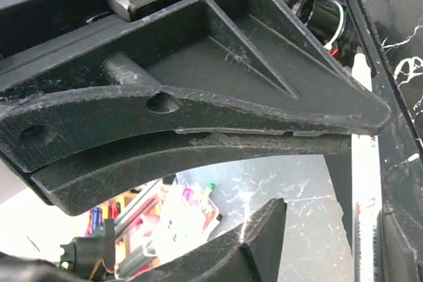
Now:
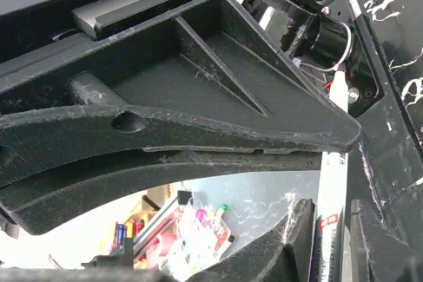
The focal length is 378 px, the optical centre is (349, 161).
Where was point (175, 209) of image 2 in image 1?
[159, 189]
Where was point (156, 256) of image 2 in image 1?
[140, 236]
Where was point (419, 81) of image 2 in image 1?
[411, 60]
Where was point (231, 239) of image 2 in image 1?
[219, 217]
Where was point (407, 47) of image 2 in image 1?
[400, 26]
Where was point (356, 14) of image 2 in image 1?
out of view
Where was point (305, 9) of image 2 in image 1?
out of view
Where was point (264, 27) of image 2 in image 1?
hidden
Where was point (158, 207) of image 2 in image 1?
[135, 190]
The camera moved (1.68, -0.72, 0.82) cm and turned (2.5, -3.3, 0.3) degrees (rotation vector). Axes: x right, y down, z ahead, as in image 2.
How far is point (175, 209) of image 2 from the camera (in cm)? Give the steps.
Same point in image 1: (159, 189)
Lens distortion: small
Corrected for the turn = (159, 189) rotated by (-2.5, 3.3, -0.3) degrees = (185, 206)
Shift in x = 185 - 175 = 10 px
Pixels from centre = 185 - 349 = -164 px
Depth = (focal length · move right - pixels from centre · move ahead) / shift = (378 · 1.68 - (-164) · 0.82) / 10 = (635.04 - (-134.48)) / 10 = 769.52 / 10 = 77.0 cm
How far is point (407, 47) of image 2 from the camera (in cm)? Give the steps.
Same point in image 1: (400, 26)
Lens distortion: small
Corrected for the turn = (400, 26) rotated by (-2.5, 3.3, -0.3) degrees = (421, 43)
Shift in x = 421 - 407 = 14 px
Pixels from centre = 421 - 349 = 72 px
Depth = (focal length · move right - pixels from centre · move ahead) / shift = (378 · 1.68 - 72 · 0.82) / 14 = (635.04 - 59.04) / 14 = 576 / 14 = 41.1 cm
